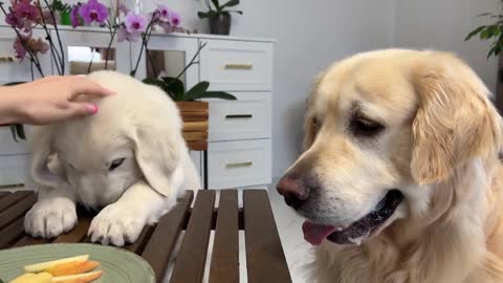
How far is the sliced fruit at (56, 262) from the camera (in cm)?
63.2
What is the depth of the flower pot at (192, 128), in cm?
228.7
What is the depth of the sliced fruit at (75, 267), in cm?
62.6
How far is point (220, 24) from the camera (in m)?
3.00
